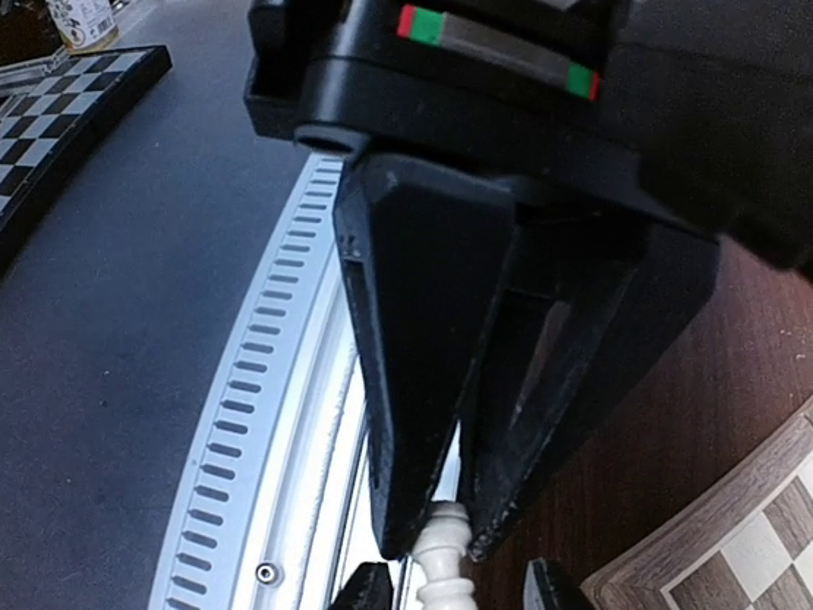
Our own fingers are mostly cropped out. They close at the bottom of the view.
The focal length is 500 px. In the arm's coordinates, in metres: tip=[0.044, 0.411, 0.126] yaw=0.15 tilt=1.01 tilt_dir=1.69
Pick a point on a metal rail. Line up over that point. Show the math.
Metal rail: at (290, 455)
Spot straight below the gripper: (459, 584)
Offset right in the picture ≈ -0.070 m
Offset up in the picture ≈ 0.062 m
Picture right, in the arm's axes = (cos(yaw), sin(yaw)) = (cos(0.15), sin(0.15)) = (0.989, 0.149)
Picture up, in the arm's axes = (-sin(yaw), cos(yaw)) = (-0.149, 0.989)
Move = offset right * picture right + offset up * picture up = -0.070 * (0.989, 0.149) + 0.062 * (-0.149, 0.989) = (-0.078, 0.051) m
New position = tip + move = (0.044, 0.411) + (-0.078, 0.051) = (-0.034, 0.462) m
Distance to move = sqrt((-0.078)^2 + 0.051^2) = 0.093 m
Already lined up (within 0.02 m)? 0.093 >= 0.02, so no
